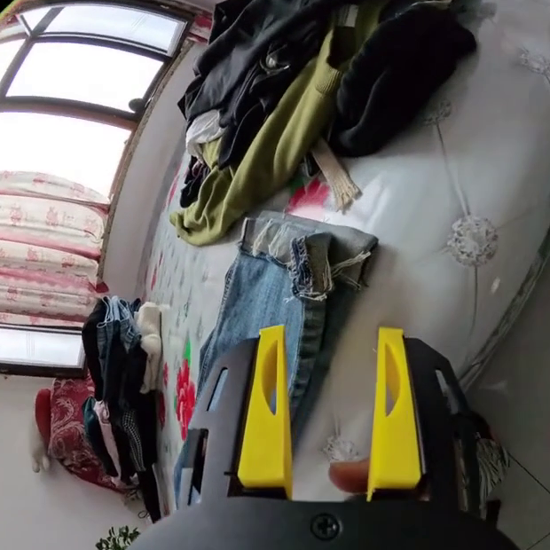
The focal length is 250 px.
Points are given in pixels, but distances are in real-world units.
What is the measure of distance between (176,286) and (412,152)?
26.09 inches

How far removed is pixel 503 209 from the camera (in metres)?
0.10

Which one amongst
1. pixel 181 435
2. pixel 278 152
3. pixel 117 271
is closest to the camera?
pixel 278 152

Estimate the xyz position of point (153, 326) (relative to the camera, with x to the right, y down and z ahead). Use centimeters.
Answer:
(-42.2, 15.9, 80.3)

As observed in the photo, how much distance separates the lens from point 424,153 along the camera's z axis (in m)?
0.15

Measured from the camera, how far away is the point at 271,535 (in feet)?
0.11

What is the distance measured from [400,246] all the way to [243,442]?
5.71 inches

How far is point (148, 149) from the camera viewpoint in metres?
1.54

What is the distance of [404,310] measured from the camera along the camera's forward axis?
13.7cm

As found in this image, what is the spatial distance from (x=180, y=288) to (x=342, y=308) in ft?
1.80

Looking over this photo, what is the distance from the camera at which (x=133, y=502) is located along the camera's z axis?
100.4 cm

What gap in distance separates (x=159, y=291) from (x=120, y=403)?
1.486ft

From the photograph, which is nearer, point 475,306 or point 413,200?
point 475,306

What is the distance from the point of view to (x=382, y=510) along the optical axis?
3.3 cm

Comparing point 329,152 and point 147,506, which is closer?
point 329,152

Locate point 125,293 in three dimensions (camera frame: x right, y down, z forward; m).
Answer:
(-1.155, 0.086, 1.771)

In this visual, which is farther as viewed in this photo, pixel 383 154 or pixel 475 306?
pixel 383 154

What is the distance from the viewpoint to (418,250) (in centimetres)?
14.0

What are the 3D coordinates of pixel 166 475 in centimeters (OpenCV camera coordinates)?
(-40.8, 64.3, 62.8)

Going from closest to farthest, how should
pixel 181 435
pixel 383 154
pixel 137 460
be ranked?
1. pixel 383 154
2. pixel 181 435
3. pixel 137 460

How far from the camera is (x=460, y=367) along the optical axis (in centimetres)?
10.4

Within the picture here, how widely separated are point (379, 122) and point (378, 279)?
114 millimetres

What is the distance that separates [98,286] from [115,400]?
3.995 feet
